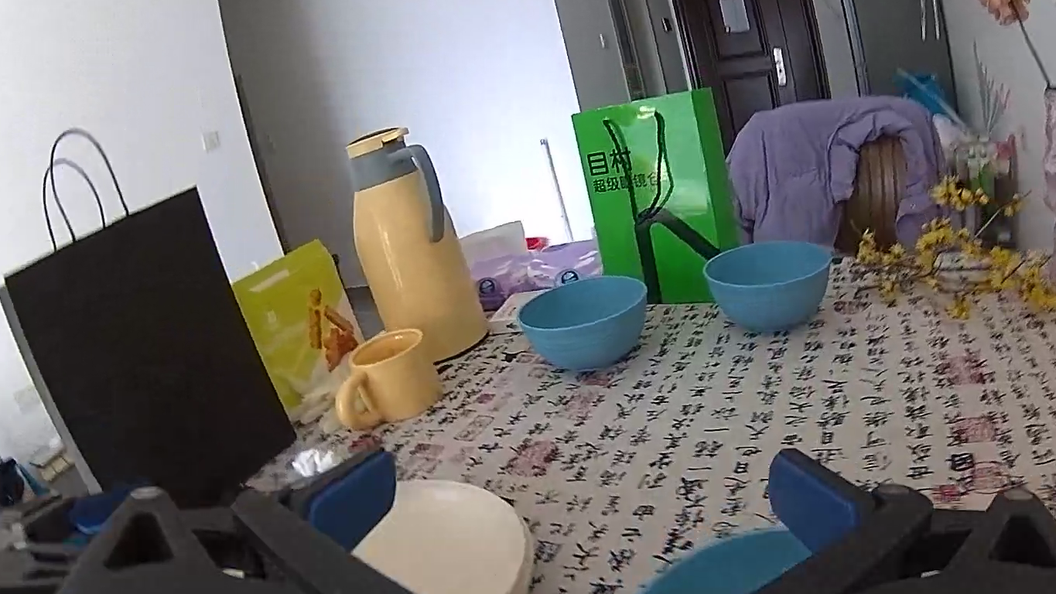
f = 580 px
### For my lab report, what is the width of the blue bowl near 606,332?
13 centimetres

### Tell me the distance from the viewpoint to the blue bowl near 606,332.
59 centimetres

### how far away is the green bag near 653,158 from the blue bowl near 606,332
25 centimetres

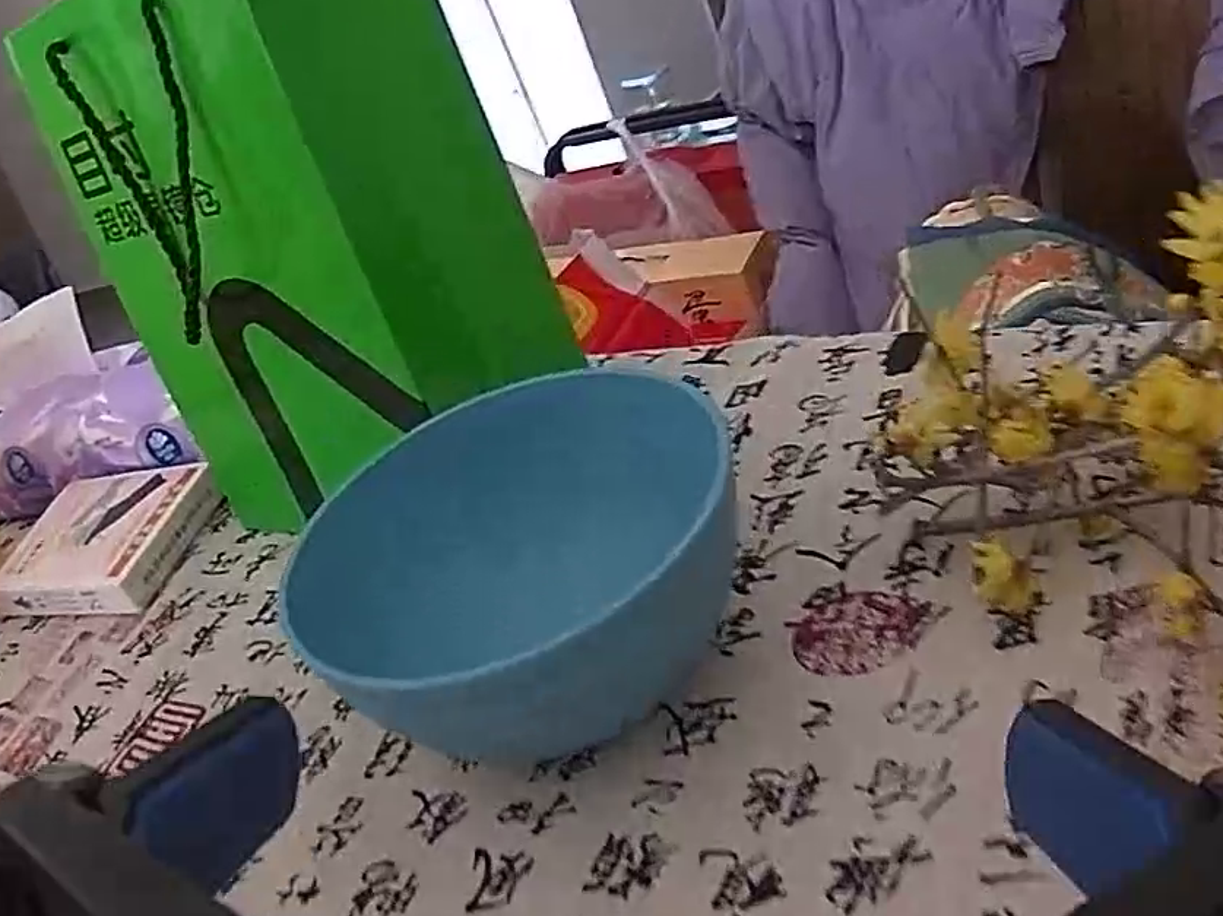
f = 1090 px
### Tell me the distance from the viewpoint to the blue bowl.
38 centimetres

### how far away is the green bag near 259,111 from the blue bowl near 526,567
19 centimetres

